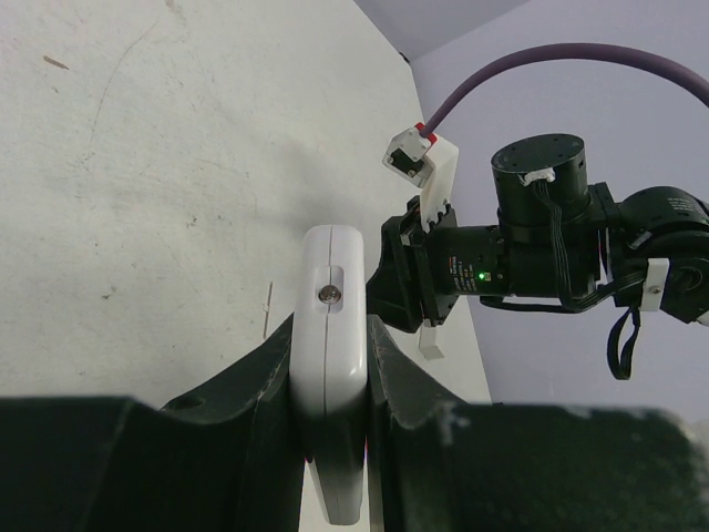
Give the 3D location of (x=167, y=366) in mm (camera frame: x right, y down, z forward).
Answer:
(-106, 55, 249)

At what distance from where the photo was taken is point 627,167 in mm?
724

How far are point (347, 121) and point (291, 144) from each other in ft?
0.508

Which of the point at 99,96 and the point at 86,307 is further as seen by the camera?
the point at 99,96

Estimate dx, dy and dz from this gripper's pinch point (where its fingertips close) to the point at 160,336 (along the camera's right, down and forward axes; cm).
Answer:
(-10.6, 2.1, 10.0)

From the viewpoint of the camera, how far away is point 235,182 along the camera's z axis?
0.339 meters

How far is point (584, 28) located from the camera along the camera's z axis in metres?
0.766

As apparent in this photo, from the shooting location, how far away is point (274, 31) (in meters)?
0.449

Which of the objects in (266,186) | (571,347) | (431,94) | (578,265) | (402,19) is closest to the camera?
(578,265)

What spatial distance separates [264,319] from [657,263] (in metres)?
0.263

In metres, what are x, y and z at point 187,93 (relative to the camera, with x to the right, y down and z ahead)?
(-0.121, -0.130, 0.318)

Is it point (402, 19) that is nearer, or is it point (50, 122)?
point (50, 122)

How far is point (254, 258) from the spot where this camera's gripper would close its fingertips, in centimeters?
20.2

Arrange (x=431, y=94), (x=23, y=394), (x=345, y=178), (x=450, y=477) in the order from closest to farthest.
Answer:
(x=450, y=477)
(x=23, y=394)
(x=345, y=178)
(x=431, y=94)

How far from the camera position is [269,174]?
38.1cm

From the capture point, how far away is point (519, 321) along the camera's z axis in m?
0.803

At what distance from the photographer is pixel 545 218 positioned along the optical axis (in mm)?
283

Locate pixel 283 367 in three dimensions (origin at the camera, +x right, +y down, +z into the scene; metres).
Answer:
(-0.015, 0.021, 0.094)

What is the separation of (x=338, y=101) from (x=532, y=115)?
0.444 metres

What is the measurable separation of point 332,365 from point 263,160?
0.321 metres

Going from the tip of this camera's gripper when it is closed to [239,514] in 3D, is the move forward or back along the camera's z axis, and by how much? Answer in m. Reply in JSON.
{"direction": "back", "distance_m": 0.106}

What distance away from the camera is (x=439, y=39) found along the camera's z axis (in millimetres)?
884

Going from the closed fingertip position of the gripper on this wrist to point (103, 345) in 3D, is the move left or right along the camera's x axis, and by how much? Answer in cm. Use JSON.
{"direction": "left", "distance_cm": 12.2}

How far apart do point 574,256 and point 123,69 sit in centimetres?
31.8

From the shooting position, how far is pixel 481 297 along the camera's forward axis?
14.05 inches

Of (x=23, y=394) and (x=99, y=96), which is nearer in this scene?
(x=23, y=394)

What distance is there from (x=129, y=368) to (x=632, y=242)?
310mm
